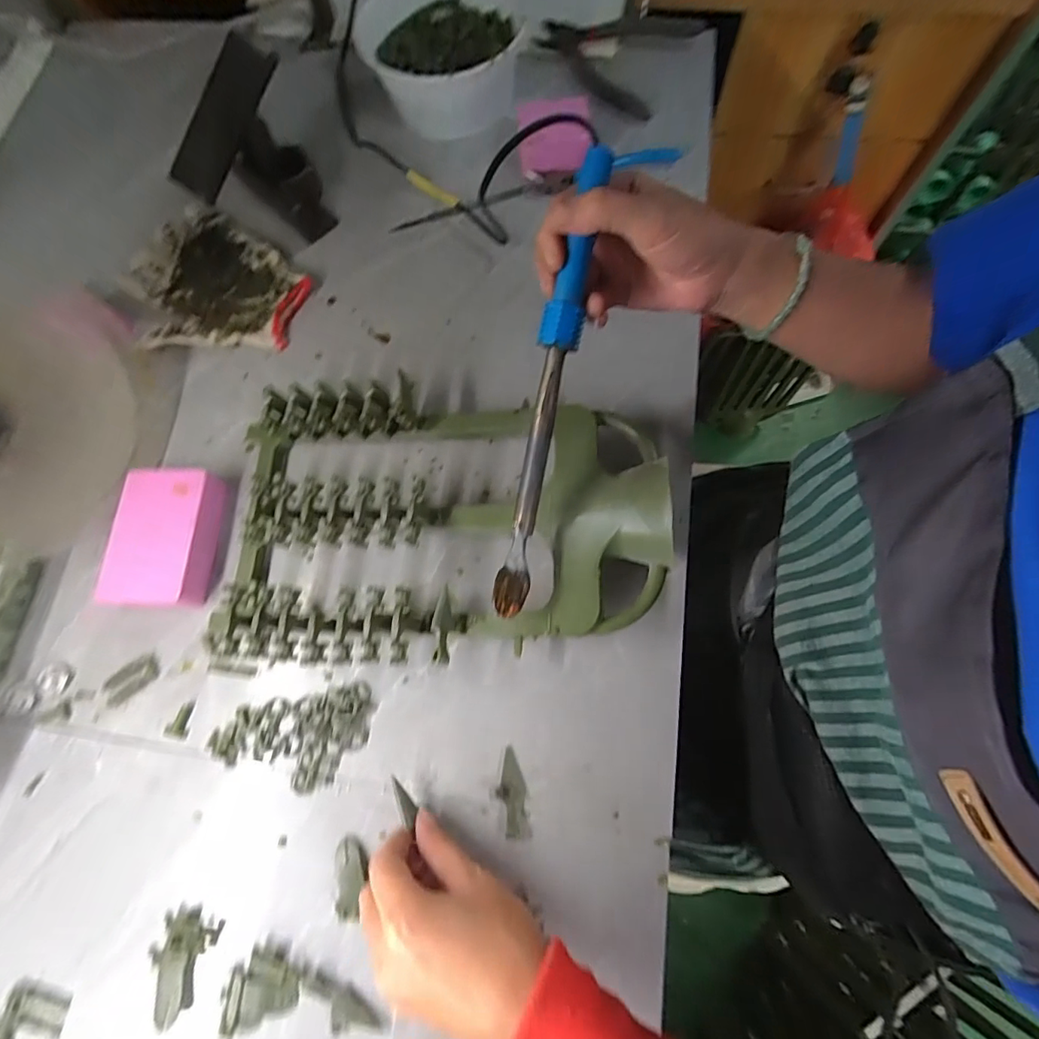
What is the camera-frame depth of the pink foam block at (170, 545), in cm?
42.2
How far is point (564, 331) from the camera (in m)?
0.317
